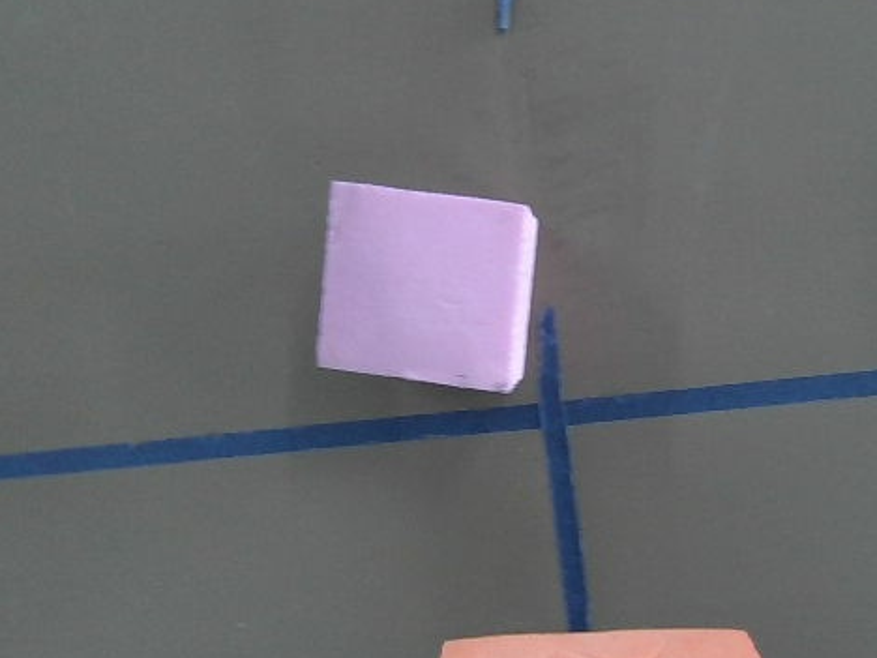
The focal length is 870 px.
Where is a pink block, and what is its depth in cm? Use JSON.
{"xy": [426, 302], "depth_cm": 27.5}
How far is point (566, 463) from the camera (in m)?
0.34
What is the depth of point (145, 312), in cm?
33.9
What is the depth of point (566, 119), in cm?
32.8
